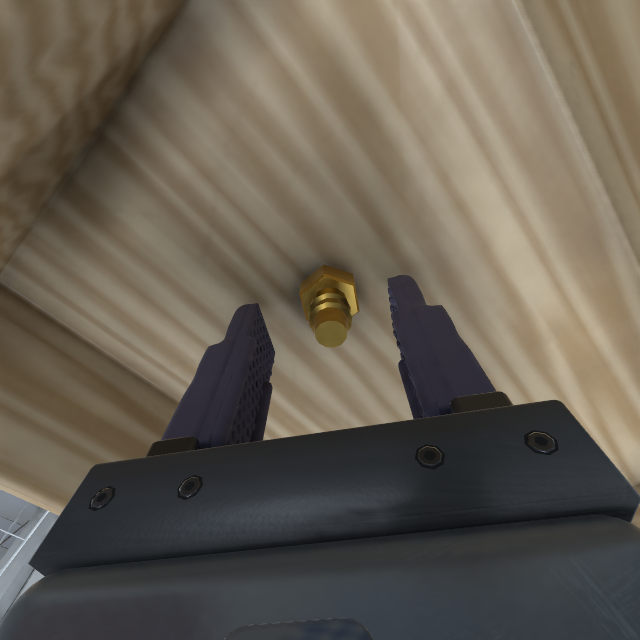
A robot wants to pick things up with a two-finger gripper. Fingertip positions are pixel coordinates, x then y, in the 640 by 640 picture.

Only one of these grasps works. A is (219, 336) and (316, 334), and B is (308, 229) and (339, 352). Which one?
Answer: B

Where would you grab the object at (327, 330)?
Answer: [[278, 297], [382, 293]]

